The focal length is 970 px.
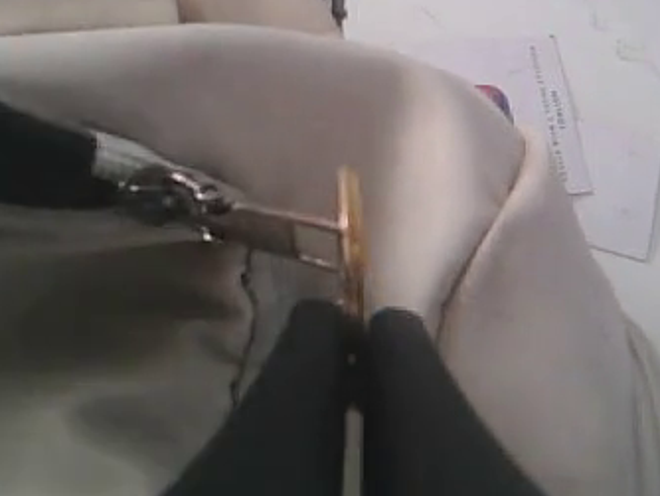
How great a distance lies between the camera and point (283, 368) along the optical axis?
10.0 centimetres

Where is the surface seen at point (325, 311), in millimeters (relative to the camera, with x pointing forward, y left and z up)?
(116, 1, -7)

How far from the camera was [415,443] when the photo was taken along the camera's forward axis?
88 millimetres

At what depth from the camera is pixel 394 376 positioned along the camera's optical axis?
99 mm

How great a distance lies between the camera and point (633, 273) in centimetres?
34.0

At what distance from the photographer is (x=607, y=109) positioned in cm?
35.9

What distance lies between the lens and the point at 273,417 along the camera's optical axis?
0.299 feet

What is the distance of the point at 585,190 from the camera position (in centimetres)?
34.8

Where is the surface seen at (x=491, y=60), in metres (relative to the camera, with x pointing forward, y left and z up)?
(0.365, -0.062, 0.071)

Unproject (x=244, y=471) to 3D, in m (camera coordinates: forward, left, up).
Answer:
(0.082, 0.007, -0.018)

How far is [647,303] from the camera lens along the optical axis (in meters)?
0.34

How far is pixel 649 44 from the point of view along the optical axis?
0.37 meters
